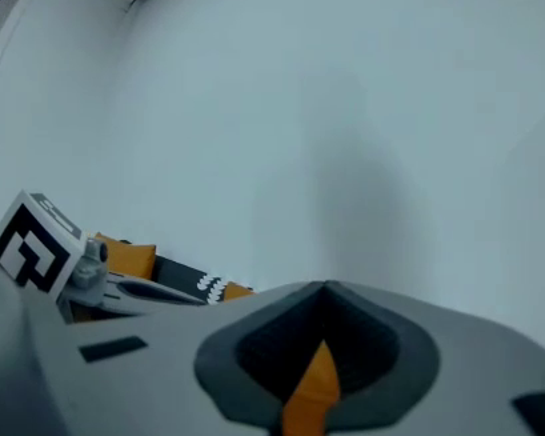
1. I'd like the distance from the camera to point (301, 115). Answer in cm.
53.3 centimetres
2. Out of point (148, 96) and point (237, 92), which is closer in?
Point (237, 92)
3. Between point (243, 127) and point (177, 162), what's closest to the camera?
Point (243, 127)
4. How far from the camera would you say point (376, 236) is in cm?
45.5 centimetres
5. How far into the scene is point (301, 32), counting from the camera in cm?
51.6 centimetres
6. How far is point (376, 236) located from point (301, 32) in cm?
71.1 centimetres
